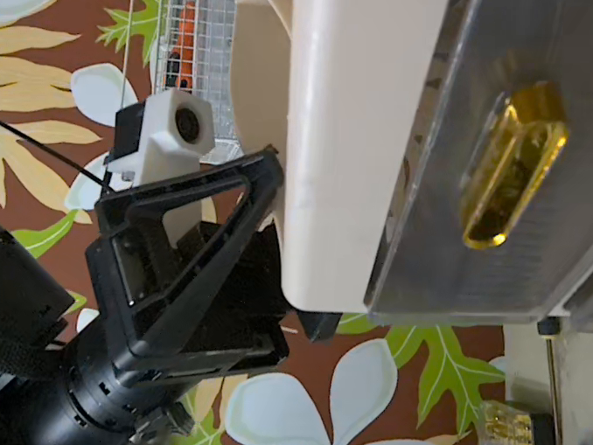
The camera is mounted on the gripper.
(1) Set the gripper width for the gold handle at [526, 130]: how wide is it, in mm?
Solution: Around 15 millimeters, I'd say.
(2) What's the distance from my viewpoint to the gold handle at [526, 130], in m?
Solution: Depth: 0.118 meters.
